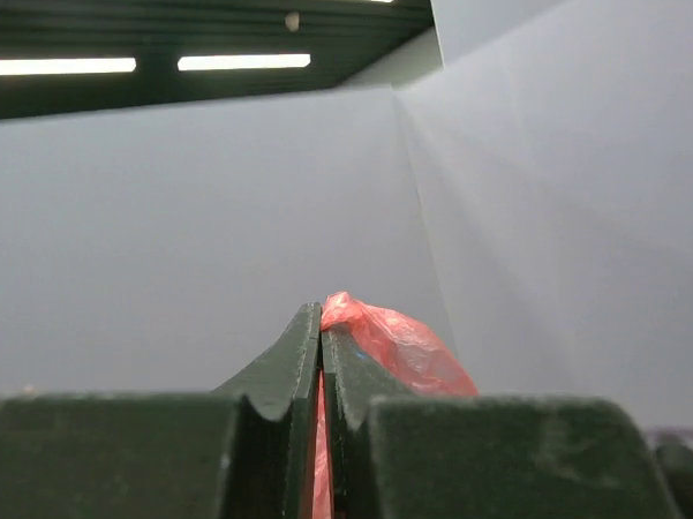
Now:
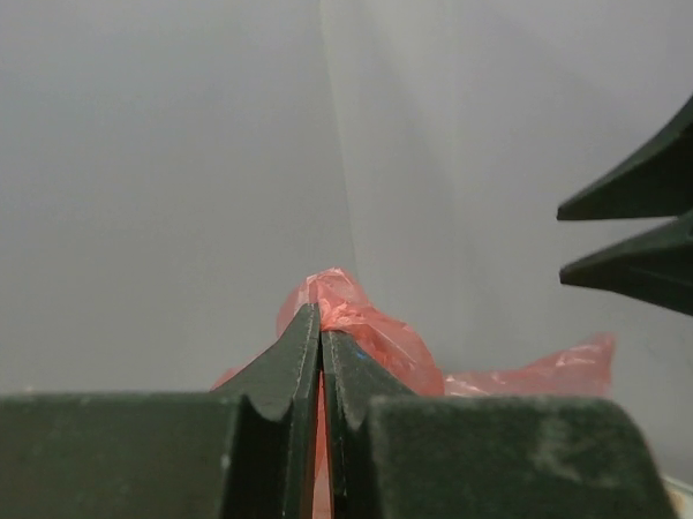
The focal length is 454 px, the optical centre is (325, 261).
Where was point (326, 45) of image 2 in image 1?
[427, 242]
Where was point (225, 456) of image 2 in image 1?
on the gripper
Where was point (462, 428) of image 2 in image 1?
on the gripper
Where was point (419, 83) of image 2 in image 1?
[517, 270]
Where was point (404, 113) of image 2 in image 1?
[506, 296]
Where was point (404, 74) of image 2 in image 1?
[502, 263]
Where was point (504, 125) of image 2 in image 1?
[609, 304]
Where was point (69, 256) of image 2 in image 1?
hidden
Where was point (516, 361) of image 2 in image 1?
out of view
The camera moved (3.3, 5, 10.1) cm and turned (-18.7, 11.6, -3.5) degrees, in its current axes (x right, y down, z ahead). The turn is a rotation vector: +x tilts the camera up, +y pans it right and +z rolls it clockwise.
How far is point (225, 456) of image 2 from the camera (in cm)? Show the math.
Match in image 1: it moves with the camera, so can't triangulate
Estimated depth ≈ 3.3 cm
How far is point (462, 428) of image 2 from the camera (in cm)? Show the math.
Match in image 1: it moves with the camera, so can't triangulate
Estimated depth ≈ 3.2 cm
